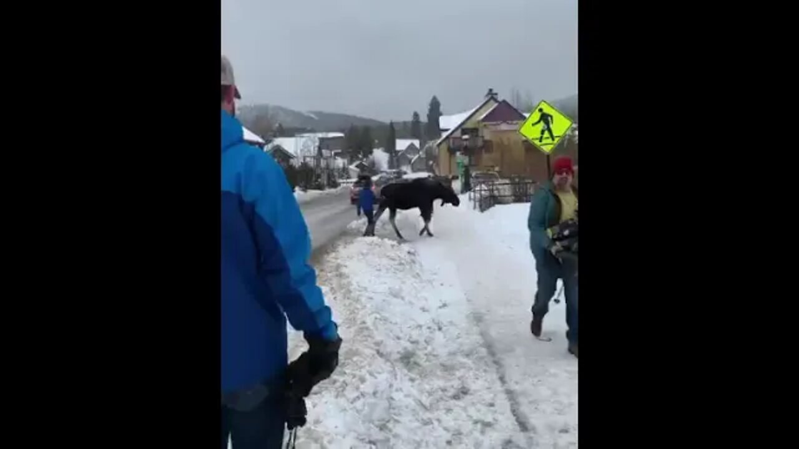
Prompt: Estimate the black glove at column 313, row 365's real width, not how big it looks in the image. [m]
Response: About 0.10 m.

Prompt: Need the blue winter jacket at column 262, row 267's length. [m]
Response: About 0.72 m.

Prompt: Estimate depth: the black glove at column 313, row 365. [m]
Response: About 2.51 m.

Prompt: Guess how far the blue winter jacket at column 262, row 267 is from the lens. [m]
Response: About 2.40 m.

